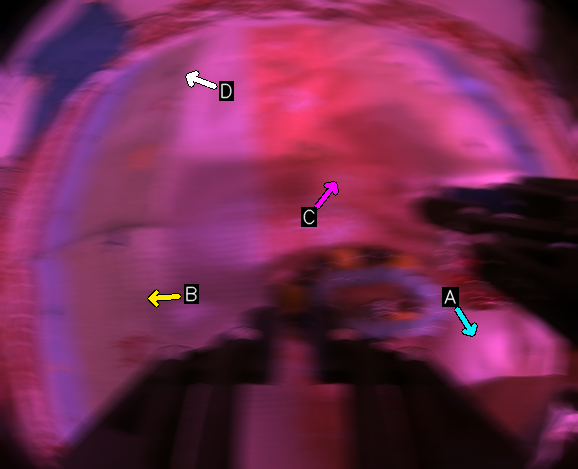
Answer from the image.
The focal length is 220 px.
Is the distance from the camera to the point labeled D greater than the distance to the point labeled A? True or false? true
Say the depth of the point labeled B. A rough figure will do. 12 cm
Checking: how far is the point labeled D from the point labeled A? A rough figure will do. 39 cm
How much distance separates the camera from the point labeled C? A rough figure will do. 14 cm
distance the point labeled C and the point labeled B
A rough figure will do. 14 cm
